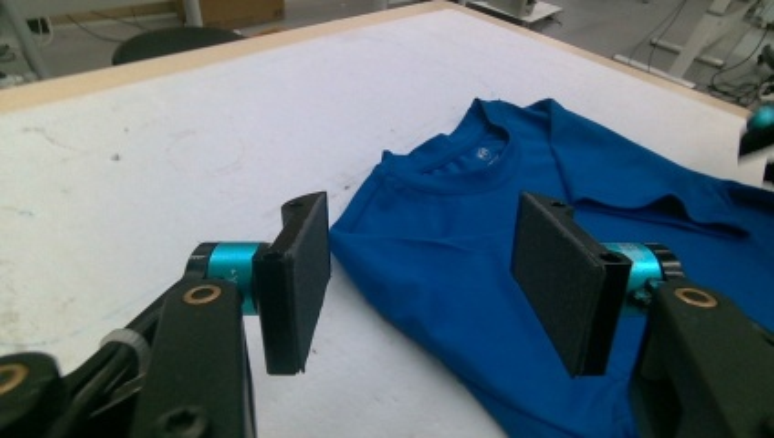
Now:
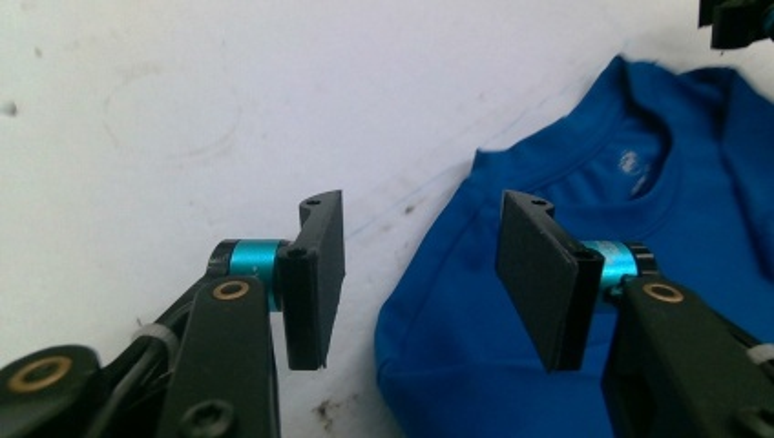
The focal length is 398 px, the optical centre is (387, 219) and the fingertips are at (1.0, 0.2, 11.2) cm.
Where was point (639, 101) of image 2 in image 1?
[492, 122]
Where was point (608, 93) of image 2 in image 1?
[474, 121]
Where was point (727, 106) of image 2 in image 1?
[550, 120]
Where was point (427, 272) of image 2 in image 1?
[356, 211]
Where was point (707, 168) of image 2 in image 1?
[538, 155]
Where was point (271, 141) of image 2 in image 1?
[264, 161]
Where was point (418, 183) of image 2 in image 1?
[352, 174]
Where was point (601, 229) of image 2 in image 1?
[463, 187]
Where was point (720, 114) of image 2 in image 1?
[548, 125]
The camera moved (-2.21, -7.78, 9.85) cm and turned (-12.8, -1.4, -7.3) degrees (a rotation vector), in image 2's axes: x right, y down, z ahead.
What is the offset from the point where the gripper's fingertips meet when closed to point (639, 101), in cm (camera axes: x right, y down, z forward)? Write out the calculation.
Match in image 1: (492, 122)
Lens distortion: small
Without the rotation = (492, 122) rotated by (12.8, 1.4, 7.3) degrees = (530, 36)
Parallax in x = 530 - 639 = -109 px
Pixels from centre = 530 - 387 = 143 px
Depth = (focal length × move right - pixels from centre × move ahead) / parallax = (398 × (-2.21) - 143 × 9.85) / (-109) = (-879.58 - 1408.55) / (-109) = -2288.13 / (-109) = 21.0 cm
Right of the camera ≈ 13.5 cm
Down from the camera ≈ -6.3 cm
Offset = (right, down, depth) - fingertips = (13.5, -6.3, 21.0) - (1.0, 0.2, 11.2) = (12.5, -6.5, 9.8) cm
If I closed now, would that point be between the fingertips? no
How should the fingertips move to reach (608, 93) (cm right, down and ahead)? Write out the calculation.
Match in image 1: (474, 121)
Lens distortion: small
Without the rotation = (474, 121) rotated by (12.8, 1.4, 7.3) degrees = (511, 33)
Parallax in x = 511 - 608 = -97 px
Pixels from centre = 511 - 387 = 124 px
Depth = (focal length × move right - pixels from centre × move ahead) / parallax = (398 × (-2.21) - 124 × 9.85) / (-97) = (-879.58 - 1221.4) / (-97) = -2100.98 / (-97) = 21.7 cm
Right of the camera ≈ 12.3 cm
Down from the camera ≈ -6.9 cm
Offset = (right, down, depth) - fingertips = (12.3, -6.9, 21.7) - (1.0, 0.2, 11.2) = (11.3, -7.1, 10.5) cm
If I closed now, would that point be between the fingertips? no
